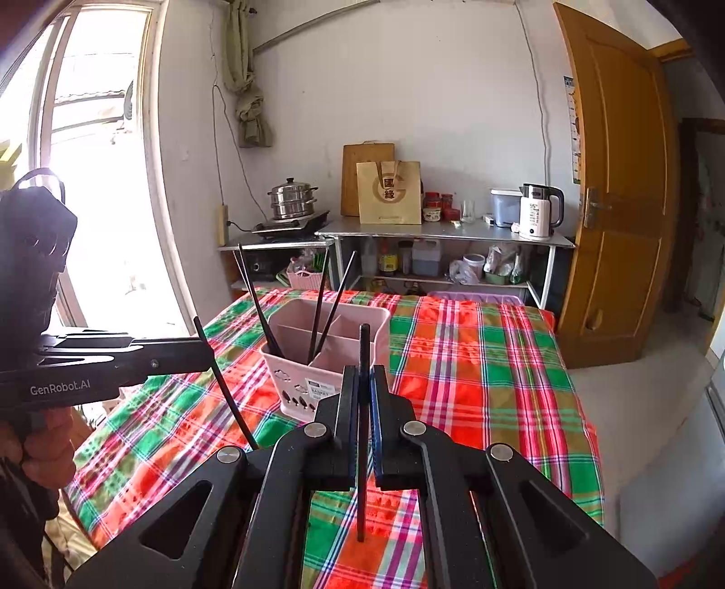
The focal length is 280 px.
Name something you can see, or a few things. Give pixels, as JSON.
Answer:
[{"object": "window", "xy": [91, 181]}]

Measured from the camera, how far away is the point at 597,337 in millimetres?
1105

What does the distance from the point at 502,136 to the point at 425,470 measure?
5.486 ft

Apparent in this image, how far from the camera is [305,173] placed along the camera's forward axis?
5.298 ft

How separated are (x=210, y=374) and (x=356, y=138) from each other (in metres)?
1.510

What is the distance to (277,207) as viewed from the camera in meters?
1.425

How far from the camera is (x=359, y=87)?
4.190 feet

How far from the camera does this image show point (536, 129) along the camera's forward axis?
3.592ft

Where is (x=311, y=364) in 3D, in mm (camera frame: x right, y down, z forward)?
(-57, 69, 317)

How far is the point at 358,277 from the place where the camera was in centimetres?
161.4

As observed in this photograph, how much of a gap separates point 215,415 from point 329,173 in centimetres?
156.2

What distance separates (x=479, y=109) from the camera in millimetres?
1156

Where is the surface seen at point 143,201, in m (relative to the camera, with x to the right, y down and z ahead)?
(-1.137, -0.541, 1.062)

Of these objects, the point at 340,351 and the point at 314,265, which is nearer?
the point at 340,351

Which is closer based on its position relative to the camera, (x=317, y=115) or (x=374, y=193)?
(x=374, y=193)

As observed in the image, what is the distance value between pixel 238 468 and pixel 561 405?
1.387ft

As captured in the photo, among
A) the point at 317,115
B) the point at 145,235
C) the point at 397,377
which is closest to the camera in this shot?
the point at 397,377

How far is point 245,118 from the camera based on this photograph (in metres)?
1.375
